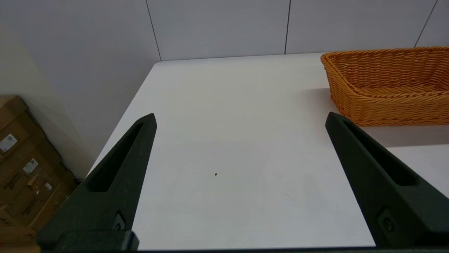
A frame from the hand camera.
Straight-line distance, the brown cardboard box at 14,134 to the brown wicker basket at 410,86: 119.1 centimeters.
